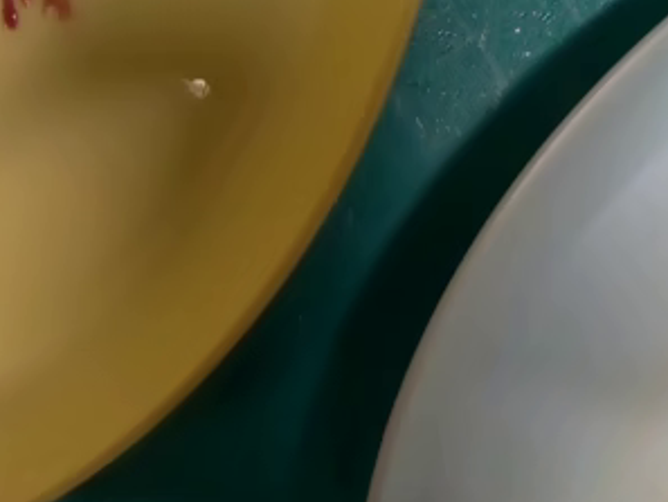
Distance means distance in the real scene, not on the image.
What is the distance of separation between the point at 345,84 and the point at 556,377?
0.048m

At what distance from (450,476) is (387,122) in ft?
0.158

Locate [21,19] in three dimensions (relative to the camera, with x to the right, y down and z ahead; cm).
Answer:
(-3.6, -2.6, 8.7)

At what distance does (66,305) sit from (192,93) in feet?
0.099

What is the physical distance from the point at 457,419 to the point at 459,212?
2.8cm

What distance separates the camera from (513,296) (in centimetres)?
9.4

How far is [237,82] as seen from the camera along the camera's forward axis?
0.288ft

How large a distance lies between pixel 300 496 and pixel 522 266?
0.045 m

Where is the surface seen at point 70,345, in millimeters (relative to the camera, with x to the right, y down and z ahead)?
(-32, 12, 91)

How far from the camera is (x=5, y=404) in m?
0.091

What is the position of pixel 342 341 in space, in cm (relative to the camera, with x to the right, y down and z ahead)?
(0.1, 1.2, 10.0)

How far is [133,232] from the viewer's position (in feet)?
0.298

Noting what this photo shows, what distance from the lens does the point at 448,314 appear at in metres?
0.095

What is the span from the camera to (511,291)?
94 millimetres

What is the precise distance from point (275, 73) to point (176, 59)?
0.039 ft

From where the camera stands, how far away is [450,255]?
0.097 m

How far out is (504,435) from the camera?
3.81 inches

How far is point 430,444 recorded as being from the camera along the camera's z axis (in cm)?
9.7
